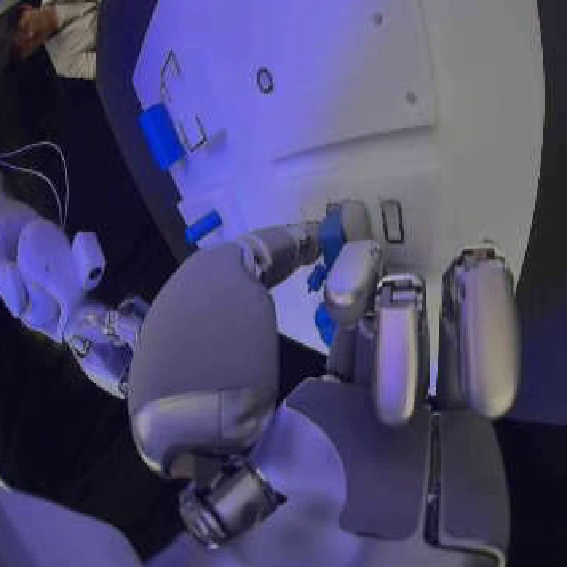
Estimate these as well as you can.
Compare the depth of the point at column 393, row 155 and the point at column 460, row 66; which is closer to the camera?
A: the point at column 393, row 155
B: the point at column 460, row 66
B
What is the distance between the point at column 226, row 43 and the point at column 460, row 66, measured point to point?
A: 7.9 cm
B: 13.4 cm
B
What's the camera depth reading for the point at column 226, row 43?
A: 10.3 cm
B: 7.0 cm
A
Could you estimate how far the point at column 460, row 160 is from the camera?
A: 15.2 cm
B: 33.2 cm
C: 7.0 cm
C
From this vantage point, how far off is the point at column 334, row 26?
A: 6.6 cm
B: 3.3 cm
C: 25.7 cm
D: 13.0 cm
A
In this picture, how far from the camera is the point at column 471, row 95?
A: 5.2 cm
B: 39.7 cm
C: 10.2 cm
D: 20.1 cm
A
Distance of the point at column 459, row 126 from the lens?
A: 6.2 cm
B: 3.1 cm
A
